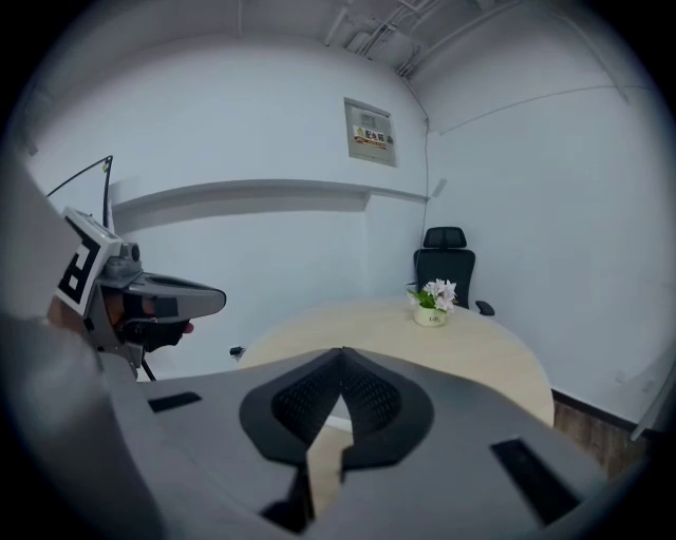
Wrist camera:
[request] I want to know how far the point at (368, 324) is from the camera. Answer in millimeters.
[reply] 644 millimeters
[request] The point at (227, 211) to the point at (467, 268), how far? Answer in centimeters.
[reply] 176.6 centimeters
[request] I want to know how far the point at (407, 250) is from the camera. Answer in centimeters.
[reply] 132.0 centimeters
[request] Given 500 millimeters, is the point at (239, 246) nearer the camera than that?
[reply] No
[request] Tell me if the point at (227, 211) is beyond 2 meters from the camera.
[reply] No
